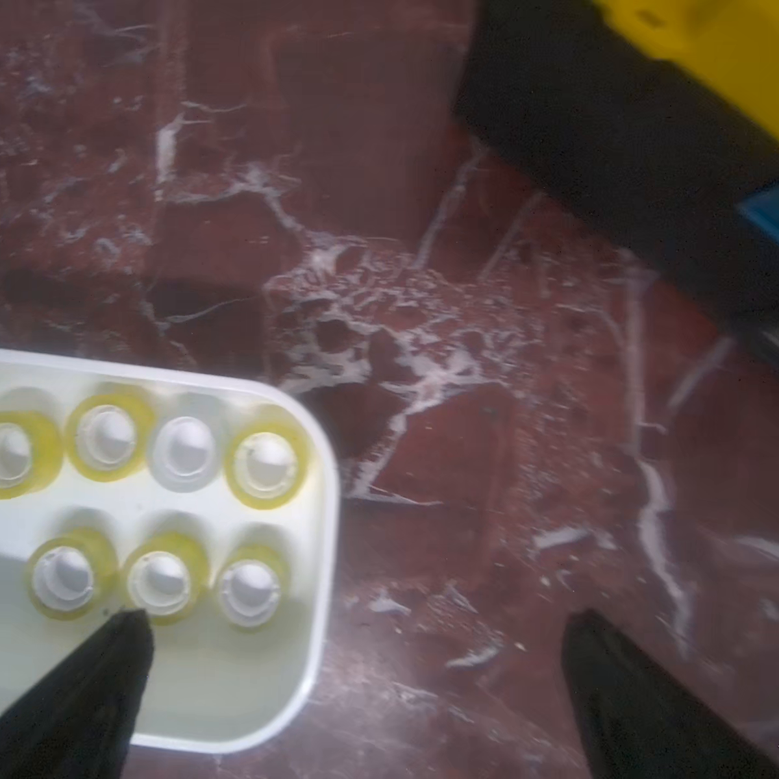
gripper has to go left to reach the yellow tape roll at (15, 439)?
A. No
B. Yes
B. Yes
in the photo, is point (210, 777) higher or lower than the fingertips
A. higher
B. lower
B. lower
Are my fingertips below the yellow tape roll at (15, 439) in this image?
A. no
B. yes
B. yes
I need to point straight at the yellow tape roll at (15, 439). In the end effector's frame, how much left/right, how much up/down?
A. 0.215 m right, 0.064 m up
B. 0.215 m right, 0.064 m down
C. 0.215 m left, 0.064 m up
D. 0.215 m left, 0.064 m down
D. 0.215 m left, 0.064 m down
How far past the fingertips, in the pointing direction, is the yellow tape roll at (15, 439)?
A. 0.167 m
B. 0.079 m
A. 0.167 m
